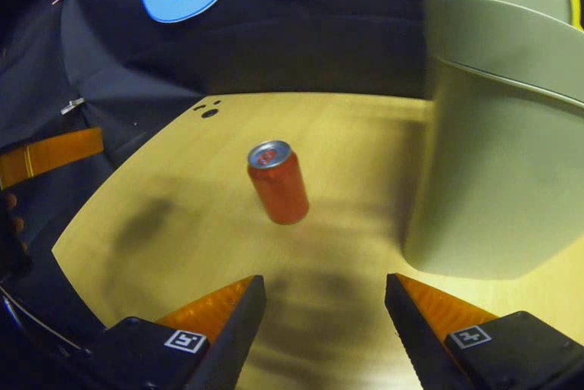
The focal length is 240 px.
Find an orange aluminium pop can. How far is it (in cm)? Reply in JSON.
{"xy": [272, 166], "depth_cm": 26.0}
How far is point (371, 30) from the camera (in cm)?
40.3
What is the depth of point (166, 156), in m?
0.512
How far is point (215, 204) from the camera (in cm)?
37.7
